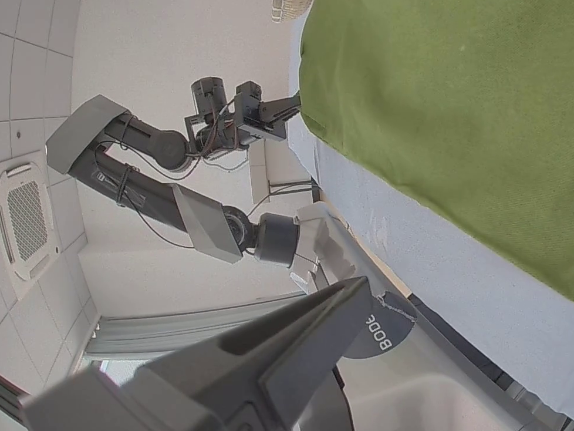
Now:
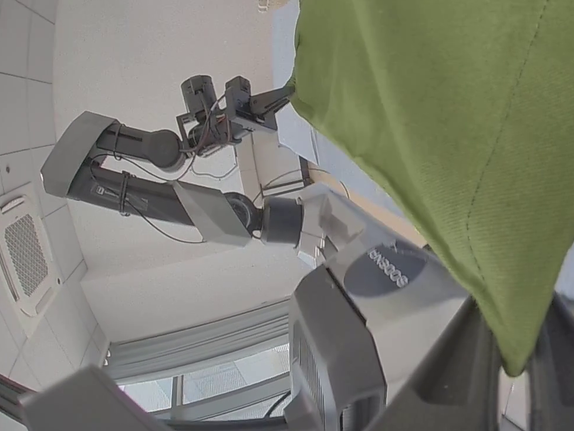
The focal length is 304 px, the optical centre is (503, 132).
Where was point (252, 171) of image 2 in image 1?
[262, 167]
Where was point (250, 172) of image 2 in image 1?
[260, 168]
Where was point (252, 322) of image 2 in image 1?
[246, 316]
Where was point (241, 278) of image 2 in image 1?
[240, 272]
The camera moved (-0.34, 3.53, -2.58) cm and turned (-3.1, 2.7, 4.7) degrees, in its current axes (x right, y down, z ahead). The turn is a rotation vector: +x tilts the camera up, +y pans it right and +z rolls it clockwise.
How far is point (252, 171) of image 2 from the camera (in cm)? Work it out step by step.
Same point in image 1: (262, 167)
Lens distortion: too large to triangulate
Depth ≈ 245.6 cm
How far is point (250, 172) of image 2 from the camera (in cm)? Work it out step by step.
Same point in image 1: (260, 168)
Lens distortion: too large to triangulate
Depth ≈ 245.1 cm
